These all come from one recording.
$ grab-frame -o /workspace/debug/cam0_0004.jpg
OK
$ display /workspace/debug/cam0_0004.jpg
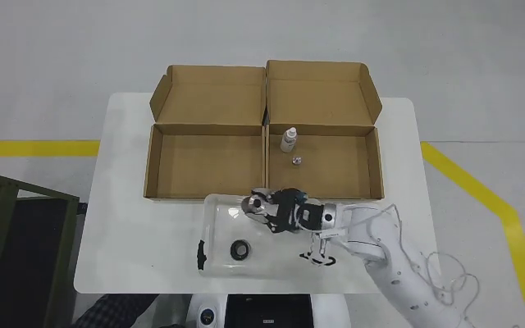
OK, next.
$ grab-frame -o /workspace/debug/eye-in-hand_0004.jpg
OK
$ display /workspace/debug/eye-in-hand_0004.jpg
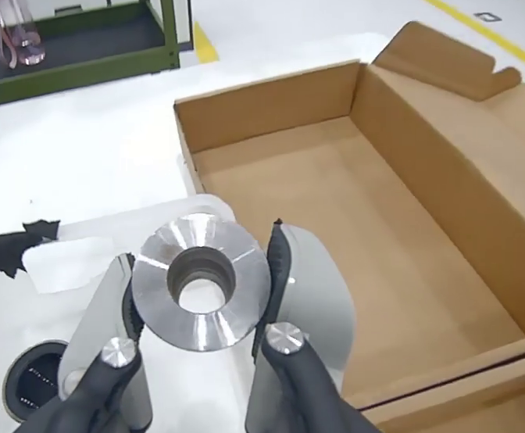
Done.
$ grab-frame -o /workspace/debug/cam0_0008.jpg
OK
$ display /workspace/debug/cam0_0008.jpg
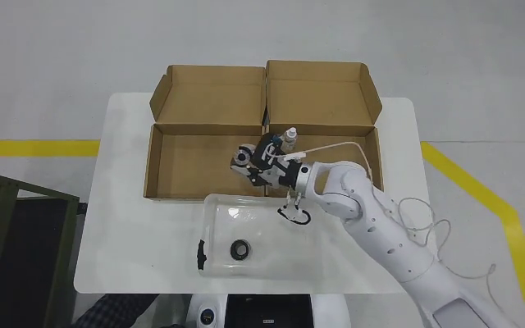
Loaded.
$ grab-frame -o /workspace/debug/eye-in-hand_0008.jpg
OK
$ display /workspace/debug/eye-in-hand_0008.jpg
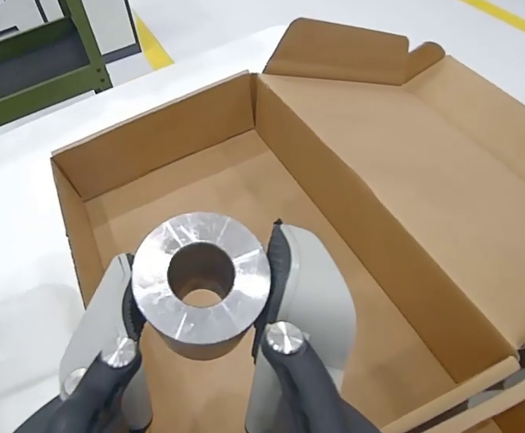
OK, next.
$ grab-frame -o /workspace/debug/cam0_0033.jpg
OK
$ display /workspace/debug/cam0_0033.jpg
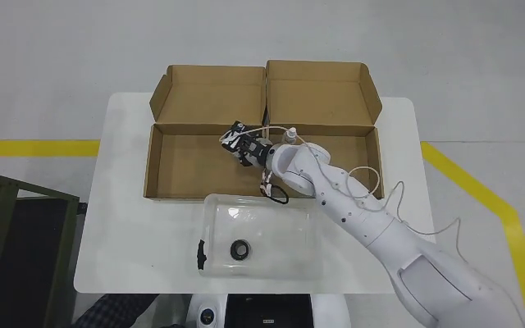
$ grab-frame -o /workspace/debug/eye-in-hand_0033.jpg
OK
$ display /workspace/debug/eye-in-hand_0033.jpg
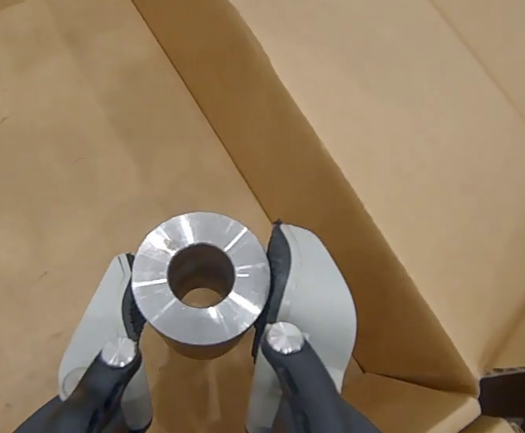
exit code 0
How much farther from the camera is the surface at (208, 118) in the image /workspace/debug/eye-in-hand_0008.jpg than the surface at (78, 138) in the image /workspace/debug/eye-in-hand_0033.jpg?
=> 201 mm.
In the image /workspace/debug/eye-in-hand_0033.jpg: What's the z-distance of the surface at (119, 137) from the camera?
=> About 189 mm.
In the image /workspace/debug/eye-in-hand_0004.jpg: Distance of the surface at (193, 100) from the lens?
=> About 384 mm.
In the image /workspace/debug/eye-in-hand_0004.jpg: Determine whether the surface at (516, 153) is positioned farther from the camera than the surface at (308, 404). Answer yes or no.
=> Yes.
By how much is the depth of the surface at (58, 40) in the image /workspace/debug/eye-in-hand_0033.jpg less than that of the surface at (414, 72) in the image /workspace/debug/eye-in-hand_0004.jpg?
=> 253 mm.
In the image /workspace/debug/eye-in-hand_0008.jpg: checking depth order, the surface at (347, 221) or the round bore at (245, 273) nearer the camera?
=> The round bore at (245, 273).
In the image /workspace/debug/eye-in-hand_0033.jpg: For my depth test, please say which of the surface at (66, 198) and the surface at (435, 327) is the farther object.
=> The surface at (66, 198).
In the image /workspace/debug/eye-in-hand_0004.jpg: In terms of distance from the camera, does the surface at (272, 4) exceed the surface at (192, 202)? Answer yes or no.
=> Yes.
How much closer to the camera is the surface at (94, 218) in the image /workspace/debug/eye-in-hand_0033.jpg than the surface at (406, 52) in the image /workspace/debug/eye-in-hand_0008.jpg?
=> 277 mm.
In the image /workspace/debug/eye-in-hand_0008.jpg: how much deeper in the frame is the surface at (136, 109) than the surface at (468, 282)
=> About 244 mm.
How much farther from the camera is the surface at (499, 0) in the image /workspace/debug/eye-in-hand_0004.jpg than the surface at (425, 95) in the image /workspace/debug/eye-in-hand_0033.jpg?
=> 2247 mm.
